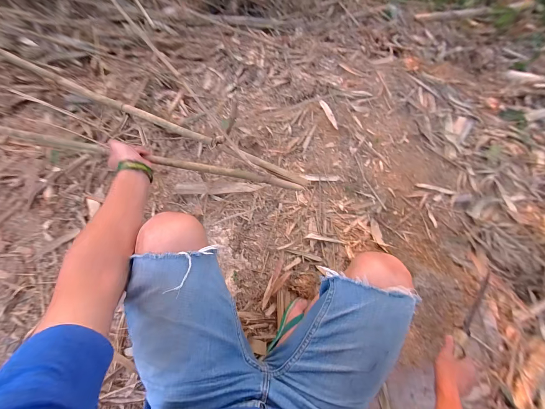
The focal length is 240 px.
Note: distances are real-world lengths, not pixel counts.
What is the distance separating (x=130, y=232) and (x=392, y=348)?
44.7 centimetres

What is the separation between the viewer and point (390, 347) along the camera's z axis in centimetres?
35.7

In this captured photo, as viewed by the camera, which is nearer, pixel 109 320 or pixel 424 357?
pixel 109 320

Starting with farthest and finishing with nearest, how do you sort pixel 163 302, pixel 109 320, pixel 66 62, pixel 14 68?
pixel 66 62 > pixel 14 68 > pixel 163 302 > pixel 109 320

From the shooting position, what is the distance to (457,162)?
1111 mm

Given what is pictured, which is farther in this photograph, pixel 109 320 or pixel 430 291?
pixel 430 291

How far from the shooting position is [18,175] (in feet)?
2.452

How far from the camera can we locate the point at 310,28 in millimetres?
2122

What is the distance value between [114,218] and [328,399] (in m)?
0.448

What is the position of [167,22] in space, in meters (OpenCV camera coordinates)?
(-0.630, -1.094, 1.445)

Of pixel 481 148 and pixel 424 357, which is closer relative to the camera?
pixel 424 357

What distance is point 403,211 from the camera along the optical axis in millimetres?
918

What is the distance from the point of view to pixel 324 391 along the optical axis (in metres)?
0.385

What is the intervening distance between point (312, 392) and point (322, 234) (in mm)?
489

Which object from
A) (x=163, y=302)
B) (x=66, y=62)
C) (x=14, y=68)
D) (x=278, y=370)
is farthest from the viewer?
(x=66, y=62)

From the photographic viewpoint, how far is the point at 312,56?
1.283 metres

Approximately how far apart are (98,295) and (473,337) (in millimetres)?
935

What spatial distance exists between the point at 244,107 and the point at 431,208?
849 mm

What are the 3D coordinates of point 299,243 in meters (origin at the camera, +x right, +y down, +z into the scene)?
(0.090, 0.130, 0.804)

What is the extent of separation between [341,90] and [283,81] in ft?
0.886

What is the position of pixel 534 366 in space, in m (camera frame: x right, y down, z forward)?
(0.773, 0.479, 0.711)

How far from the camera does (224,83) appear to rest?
1134 mm

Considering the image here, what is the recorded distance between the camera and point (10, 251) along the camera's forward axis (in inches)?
27.37
